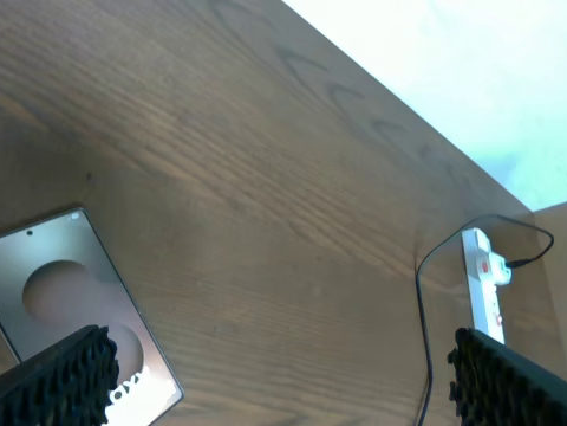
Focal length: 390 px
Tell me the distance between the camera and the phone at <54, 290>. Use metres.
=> 0.261 m.
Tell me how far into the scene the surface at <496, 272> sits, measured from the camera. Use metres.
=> 0.644 m.
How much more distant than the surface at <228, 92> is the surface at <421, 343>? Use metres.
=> 0.097 m.
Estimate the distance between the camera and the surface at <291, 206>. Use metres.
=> 0.442 m.
